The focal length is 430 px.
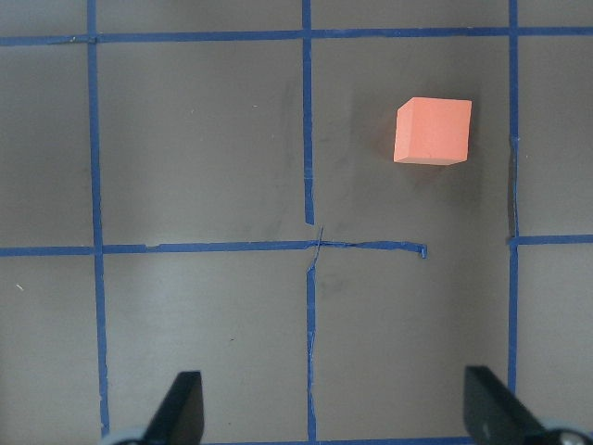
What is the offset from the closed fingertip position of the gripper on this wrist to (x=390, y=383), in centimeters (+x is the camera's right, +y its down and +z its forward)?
(9.7, 13.0, 34.7)

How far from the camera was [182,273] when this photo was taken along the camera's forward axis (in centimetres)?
49.8

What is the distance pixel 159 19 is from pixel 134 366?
39.9 cm

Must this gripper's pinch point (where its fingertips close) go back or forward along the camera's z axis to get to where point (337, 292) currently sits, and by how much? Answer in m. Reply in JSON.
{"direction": "forward", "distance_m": 0.341}

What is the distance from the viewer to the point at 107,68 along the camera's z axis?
1.588ft

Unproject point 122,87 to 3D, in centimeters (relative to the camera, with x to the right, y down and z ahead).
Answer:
(-19.8, -15.4, 48.5)

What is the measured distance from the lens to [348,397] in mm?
508

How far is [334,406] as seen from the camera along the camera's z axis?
50.8cm

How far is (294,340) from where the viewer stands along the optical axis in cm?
50.4

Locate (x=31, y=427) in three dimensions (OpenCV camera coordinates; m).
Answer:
(-0.316, 0.242, 0.507)

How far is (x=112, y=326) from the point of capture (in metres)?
0.501

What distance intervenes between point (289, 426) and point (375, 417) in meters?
0.103

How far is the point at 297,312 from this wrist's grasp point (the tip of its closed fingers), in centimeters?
34.5

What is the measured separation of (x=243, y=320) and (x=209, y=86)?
270 millimetres

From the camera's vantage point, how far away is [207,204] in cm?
49.4

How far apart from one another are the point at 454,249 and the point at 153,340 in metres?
0.366

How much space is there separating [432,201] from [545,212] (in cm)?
13.3

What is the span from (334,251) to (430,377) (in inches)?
7.43

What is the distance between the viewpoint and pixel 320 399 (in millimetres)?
508

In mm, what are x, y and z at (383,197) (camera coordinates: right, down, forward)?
(98, -30, 495)

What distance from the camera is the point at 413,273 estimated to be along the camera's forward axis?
501 mm

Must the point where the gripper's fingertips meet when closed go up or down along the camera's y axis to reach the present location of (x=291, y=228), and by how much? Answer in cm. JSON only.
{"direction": "up", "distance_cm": 5.3}
